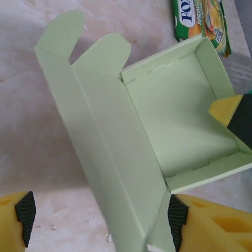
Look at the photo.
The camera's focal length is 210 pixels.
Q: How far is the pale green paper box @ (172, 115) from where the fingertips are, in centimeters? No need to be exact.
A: 20
